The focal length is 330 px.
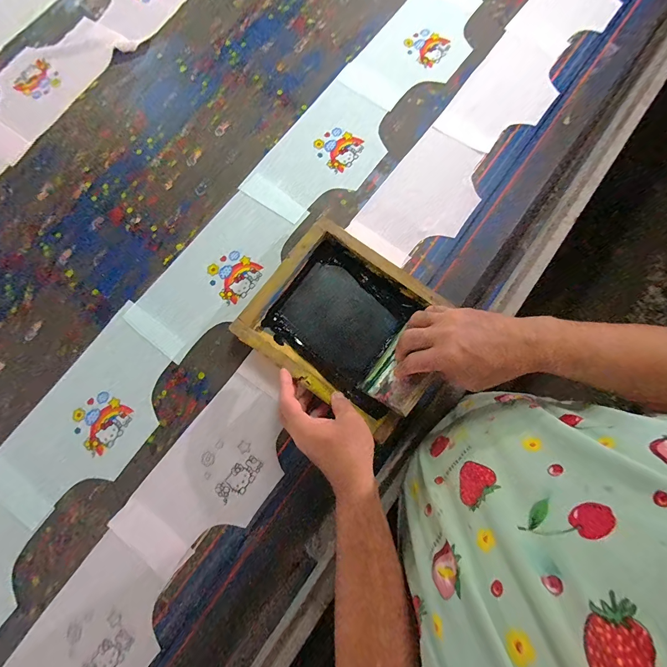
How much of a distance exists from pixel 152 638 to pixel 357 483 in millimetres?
355

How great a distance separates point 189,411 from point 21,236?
1.379 ft

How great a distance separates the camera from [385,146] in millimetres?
578

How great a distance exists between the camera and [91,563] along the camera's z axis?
435 mm

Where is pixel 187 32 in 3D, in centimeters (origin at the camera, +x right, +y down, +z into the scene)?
(-27.6, -56.9, 62.4)

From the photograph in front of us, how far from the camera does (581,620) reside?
19.9 centimetres

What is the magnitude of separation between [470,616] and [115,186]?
0.74 m

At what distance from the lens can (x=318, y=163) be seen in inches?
22.60

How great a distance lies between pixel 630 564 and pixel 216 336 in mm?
499

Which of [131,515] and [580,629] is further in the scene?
[131,515]

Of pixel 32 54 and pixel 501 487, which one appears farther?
pixel 32 54

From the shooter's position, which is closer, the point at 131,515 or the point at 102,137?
the point at 131,515

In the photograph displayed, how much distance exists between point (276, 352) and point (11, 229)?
51.1 centimetres

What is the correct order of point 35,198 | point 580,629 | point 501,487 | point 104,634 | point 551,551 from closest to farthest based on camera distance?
point 580,629 → point 551,551 → point 501,487 → point 104,634 → point 35,198

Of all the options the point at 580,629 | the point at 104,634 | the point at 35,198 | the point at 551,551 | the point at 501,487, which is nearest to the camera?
the point at 580,629

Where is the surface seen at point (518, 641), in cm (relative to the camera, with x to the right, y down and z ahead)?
(11.9, 19.8, 21.2)

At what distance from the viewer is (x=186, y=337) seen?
1.689 ft

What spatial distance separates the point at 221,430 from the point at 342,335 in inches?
8.99

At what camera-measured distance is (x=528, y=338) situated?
362 mm

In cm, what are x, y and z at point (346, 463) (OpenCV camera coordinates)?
(1.5, 14.9, 37.9)

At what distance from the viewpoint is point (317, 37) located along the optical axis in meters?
0.63

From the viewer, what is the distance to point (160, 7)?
2.071ft

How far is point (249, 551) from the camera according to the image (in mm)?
454
